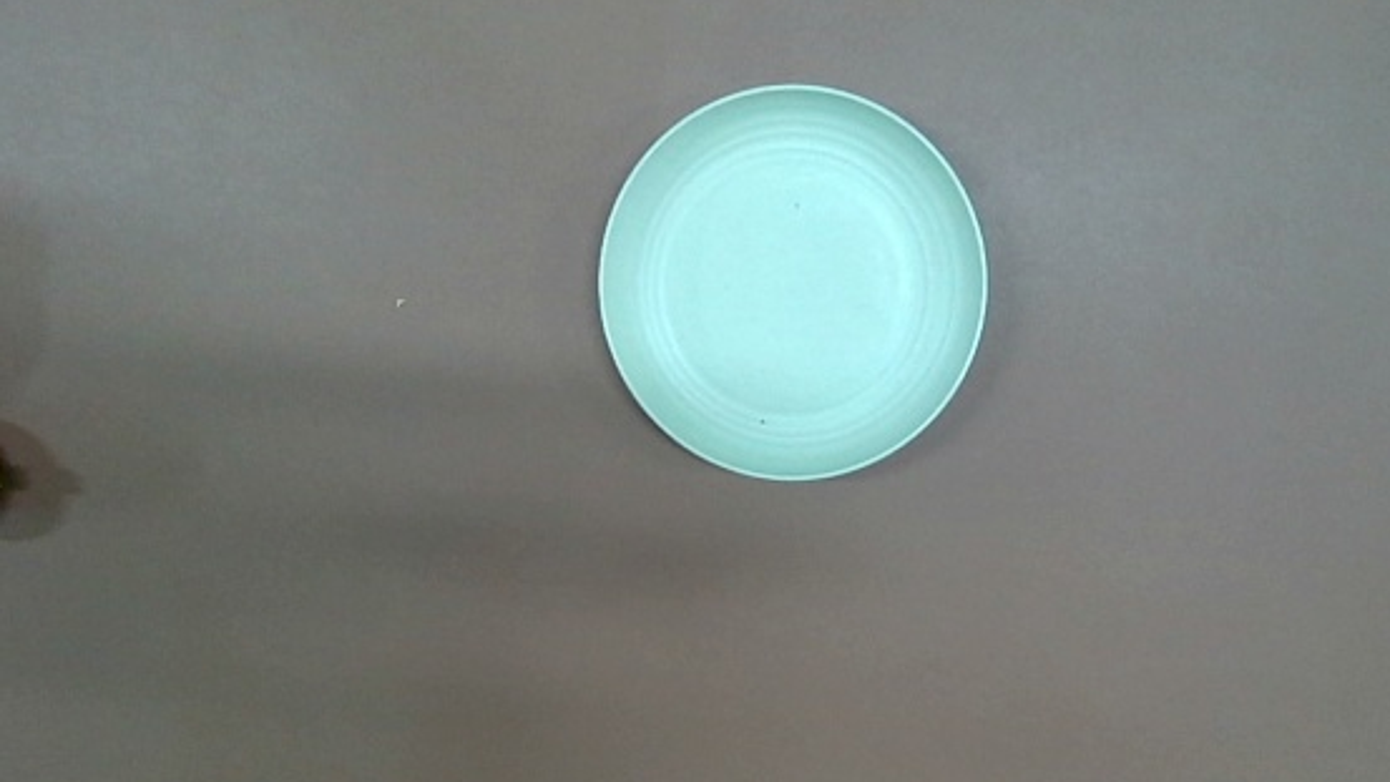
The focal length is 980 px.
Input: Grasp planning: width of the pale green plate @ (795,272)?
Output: 225 millimetres
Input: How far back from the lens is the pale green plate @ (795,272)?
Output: 579 millimetres
